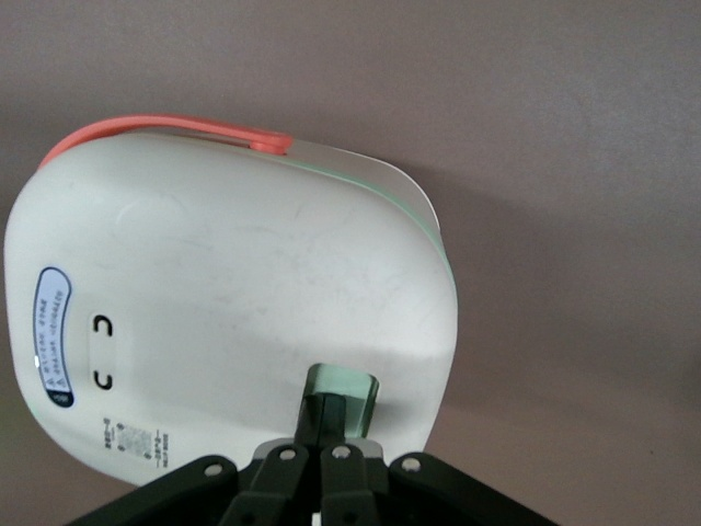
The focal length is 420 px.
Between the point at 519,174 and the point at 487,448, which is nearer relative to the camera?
the point at 519,174

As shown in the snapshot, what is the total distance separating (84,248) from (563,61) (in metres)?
0.283

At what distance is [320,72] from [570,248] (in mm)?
215

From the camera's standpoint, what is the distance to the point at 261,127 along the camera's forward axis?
0.310m

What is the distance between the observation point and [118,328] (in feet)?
0.521

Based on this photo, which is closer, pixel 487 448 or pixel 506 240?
pixel 506 240

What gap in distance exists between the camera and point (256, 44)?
0.959ft

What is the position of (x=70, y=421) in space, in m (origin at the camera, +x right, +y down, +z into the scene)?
(-0.121, 0.067, 0.178)

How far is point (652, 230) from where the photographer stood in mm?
286

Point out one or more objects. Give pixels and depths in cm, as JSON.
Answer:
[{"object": "small cream rounded rice cooker", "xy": [229, 318], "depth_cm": 15.0}]

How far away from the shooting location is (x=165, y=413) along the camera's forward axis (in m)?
0.168

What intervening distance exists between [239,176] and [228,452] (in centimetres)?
11.0

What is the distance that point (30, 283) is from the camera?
16.0 cm

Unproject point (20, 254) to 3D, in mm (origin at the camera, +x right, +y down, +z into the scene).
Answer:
(-126, -3, 158)

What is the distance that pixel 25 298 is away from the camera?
6.41 inches

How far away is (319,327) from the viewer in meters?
0.145

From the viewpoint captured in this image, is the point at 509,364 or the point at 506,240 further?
the point at 509,364

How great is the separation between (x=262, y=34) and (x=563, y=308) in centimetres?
29.2
